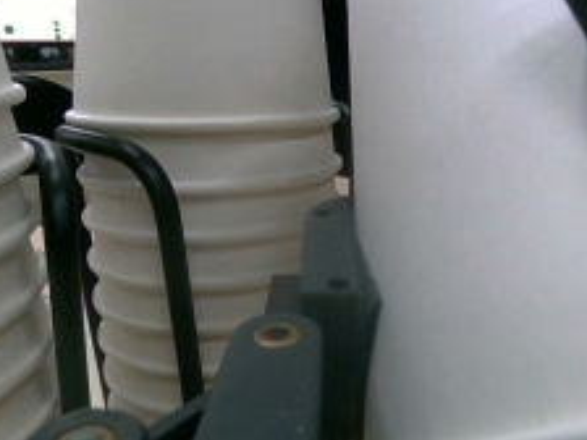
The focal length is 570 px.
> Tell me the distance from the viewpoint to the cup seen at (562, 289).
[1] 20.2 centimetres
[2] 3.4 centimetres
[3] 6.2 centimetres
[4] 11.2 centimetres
[3] 6.2 centimetres
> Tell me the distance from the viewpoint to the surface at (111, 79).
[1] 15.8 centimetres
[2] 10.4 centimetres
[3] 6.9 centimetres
[1] 15.8 centimetres
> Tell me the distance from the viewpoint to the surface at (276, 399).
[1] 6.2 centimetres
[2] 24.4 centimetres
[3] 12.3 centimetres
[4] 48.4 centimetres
[1] 6.2 centimetres
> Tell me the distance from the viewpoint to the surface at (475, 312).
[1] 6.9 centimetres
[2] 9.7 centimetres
[1] 6.9 centimetres
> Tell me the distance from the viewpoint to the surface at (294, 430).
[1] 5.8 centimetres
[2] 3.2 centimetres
[1] 5.8 centimetres
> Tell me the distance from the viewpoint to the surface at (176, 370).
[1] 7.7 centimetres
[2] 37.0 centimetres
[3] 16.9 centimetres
[3] 16.9 centimetres
